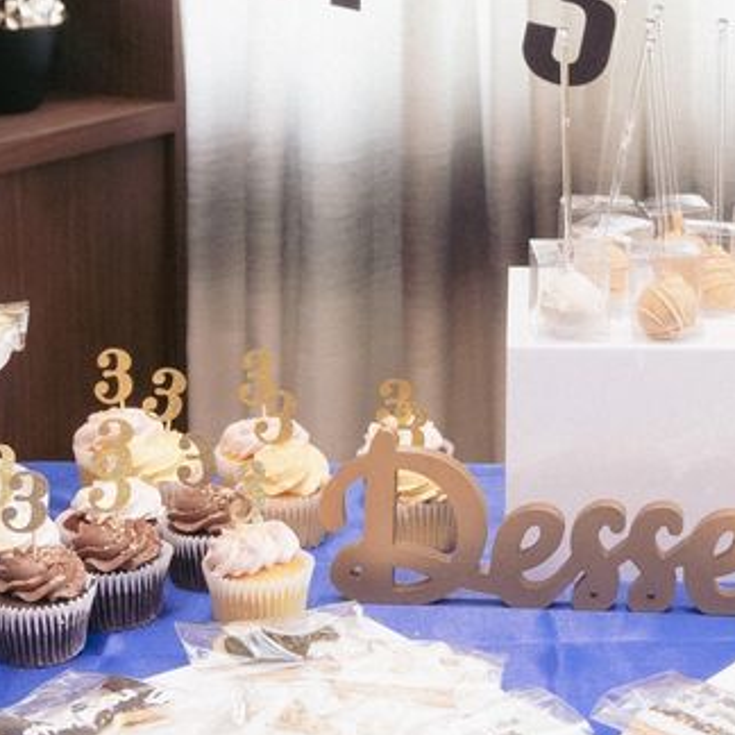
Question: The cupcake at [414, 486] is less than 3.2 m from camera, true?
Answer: yes

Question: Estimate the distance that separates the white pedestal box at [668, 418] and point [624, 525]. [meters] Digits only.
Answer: 0.08

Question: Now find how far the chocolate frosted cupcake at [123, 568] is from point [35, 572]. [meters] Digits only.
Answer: 0.07

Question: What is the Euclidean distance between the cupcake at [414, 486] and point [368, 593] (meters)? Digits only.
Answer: 0.10

